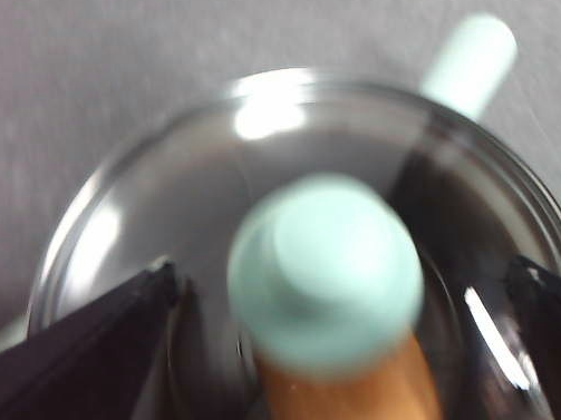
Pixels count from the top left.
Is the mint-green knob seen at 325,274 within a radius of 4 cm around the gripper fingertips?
yep
